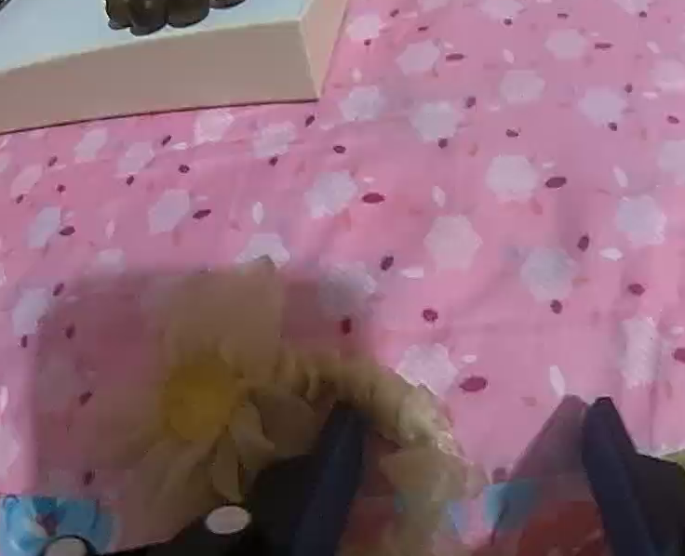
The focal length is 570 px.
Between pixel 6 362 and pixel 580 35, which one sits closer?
pixel 6 362

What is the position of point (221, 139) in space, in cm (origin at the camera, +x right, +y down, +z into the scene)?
(-4.2, -4.6, 18.8)

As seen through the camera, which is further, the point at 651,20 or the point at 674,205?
the point at 651,20

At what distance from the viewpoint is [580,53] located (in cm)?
17.5

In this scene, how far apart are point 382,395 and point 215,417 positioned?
0.133 ft

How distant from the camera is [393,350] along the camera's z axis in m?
0.138

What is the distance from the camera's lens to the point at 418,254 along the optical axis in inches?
5.91

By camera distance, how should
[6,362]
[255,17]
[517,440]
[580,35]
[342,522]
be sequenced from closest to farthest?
[342,522] → [517,440] → [6,362] → [580,35] → [255,17]

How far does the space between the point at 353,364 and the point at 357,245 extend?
0.037 m

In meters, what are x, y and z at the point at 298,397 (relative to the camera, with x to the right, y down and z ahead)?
(-0.011, 0.027, 0.129)

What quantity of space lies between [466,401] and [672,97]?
12.2 cm

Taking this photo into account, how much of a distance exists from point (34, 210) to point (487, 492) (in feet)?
0.582

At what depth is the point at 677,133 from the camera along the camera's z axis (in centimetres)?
15.1

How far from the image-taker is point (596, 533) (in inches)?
4.11

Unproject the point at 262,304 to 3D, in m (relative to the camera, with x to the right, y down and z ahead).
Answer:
(-0.021, 0.007, 0.149)

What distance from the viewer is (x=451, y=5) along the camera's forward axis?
7.96 inches

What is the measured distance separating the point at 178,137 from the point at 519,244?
0.402 feet

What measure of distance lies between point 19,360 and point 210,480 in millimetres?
80

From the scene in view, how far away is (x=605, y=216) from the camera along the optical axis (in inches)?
5.64

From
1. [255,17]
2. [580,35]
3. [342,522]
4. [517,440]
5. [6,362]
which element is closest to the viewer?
[342,522]

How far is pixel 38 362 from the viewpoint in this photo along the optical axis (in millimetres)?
156

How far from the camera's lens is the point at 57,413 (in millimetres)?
146

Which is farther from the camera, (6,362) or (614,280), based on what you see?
(6,362)
